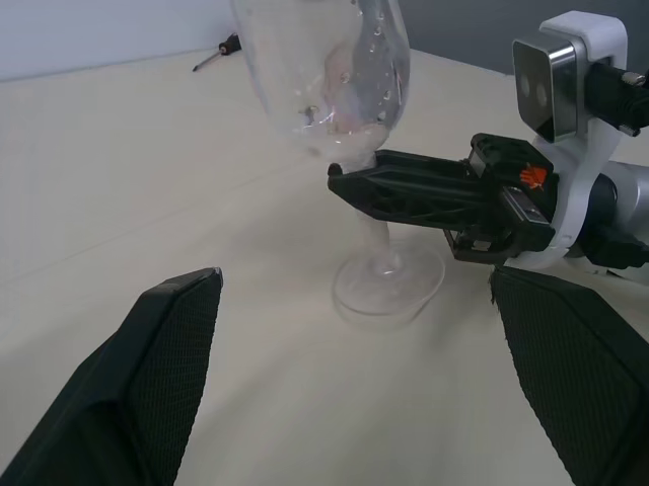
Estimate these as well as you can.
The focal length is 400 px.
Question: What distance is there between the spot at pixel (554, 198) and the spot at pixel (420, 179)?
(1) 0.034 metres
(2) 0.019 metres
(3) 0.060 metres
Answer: 3

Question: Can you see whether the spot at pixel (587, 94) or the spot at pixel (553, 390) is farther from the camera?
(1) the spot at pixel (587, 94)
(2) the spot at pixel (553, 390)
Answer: 1

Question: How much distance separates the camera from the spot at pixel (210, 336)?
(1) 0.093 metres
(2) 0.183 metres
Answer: 1

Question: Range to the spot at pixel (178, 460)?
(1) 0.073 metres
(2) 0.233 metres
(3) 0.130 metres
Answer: 1

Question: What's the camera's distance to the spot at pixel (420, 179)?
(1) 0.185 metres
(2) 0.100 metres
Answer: 1

